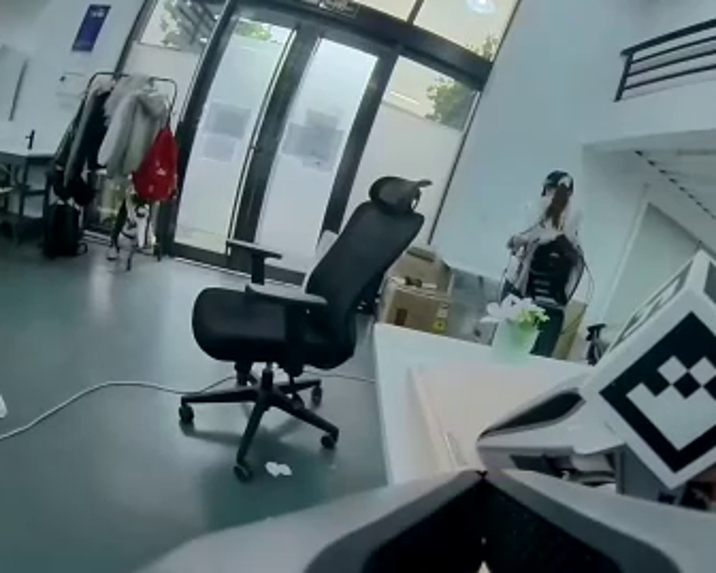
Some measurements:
Q: Tell me how far into the scene the point at (608, 256) sits, measured from the camera. I need it in metres.
A: roughly 2.87 metres
Q: What's the range from the camera to the point at (243, 141) (metres)?
A: roughly 2.91 metres
Q: From this vantage point, how far off is the point at (218, 407) (metres)?
A: roughly 1.38 metres
Q: is the point at (314, 486) more distant from the lens than the point at (386, 365)
(Y/N)
A: Y
Q: Which is farther out, the point at (403, 367) or the point at (203, 378)?
A: the point at (203, 378)
